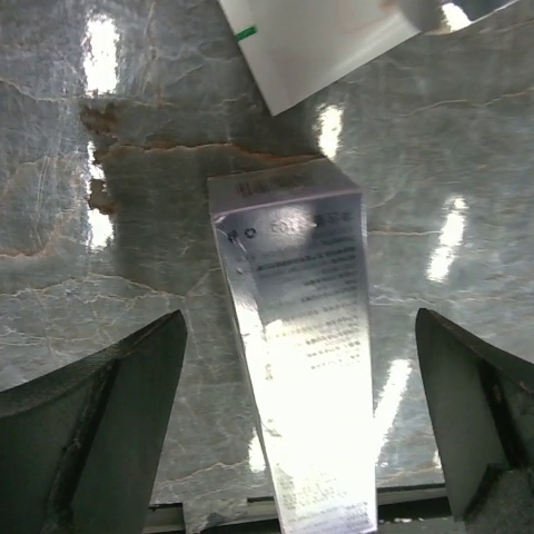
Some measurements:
<question>I want to know the distance between the gripper fingertips and the silver-grey cardboard toothpaste box at (287,223). Measure in inches.</question>
<answer>1.7</answer>
